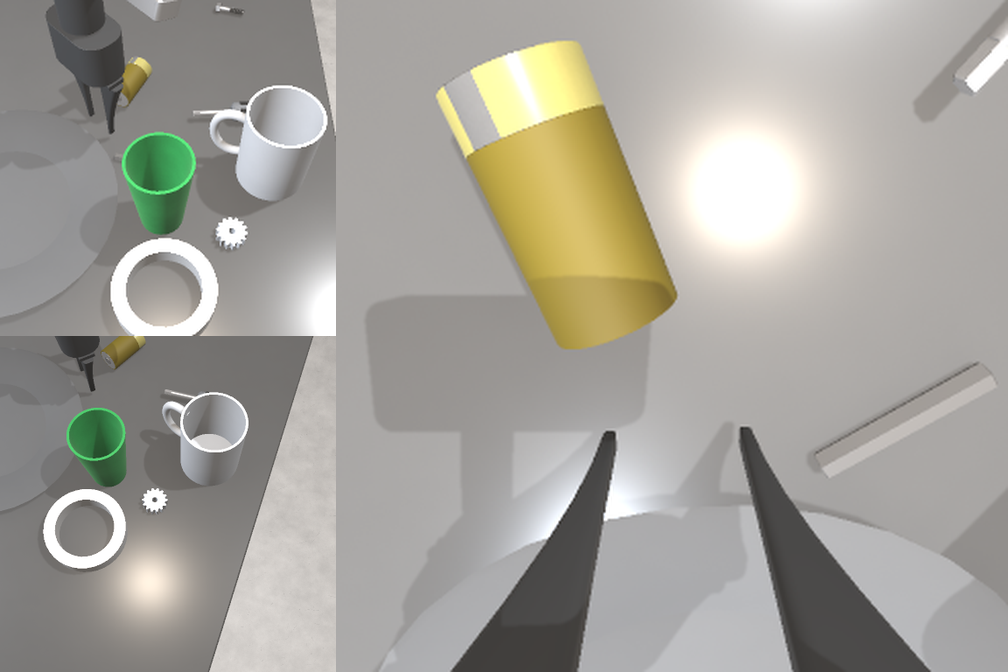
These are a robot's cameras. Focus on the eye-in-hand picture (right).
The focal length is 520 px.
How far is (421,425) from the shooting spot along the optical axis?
0.534 feet

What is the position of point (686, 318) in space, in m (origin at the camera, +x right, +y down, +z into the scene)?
(0.004, -0.006, 0.150)

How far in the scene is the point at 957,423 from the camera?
0.163 meters

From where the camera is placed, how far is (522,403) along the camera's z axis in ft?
0.524

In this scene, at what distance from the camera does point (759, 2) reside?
120 millimetres

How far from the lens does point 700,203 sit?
0.137 m

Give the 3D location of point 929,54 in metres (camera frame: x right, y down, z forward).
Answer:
(0.064, -0.070, 0.124)

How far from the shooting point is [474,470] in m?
0.169

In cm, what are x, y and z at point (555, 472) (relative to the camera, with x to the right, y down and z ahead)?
(-3.8, 4.4, 16.9)

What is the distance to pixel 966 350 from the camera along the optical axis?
6.05 inches

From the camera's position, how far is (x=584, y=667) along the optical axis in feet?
0.644

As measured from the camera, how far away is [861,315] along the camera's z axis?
0.491 feet
